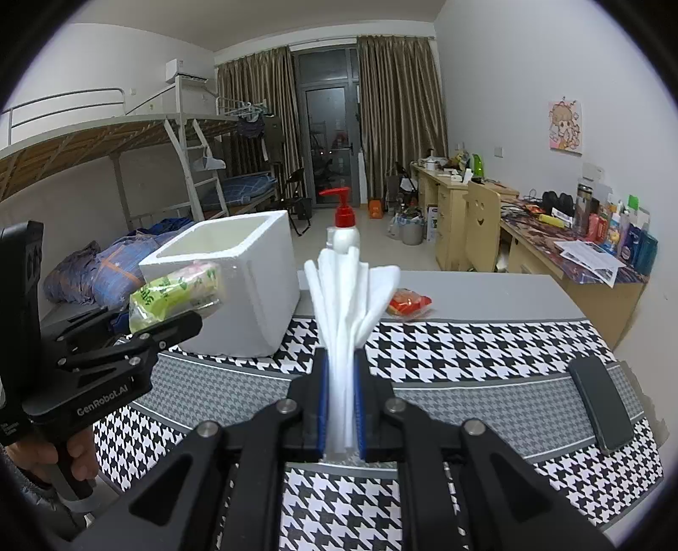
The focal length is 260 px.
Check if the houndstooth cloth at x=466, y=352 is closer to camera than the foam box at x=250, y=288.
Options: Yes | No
No

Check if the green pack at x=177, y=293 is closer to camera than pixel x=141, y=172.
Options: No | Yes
Yes

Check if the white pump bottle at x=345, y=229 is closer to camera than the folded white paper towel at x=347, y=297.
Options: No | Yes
No

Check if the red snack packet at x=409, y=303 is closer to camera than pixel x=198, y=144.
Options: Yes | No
Yes

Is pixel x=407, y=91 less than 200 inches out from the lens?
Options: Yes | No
Yes

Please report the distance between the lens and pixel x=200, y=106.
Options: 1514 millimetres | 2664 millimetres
2664 millimetres

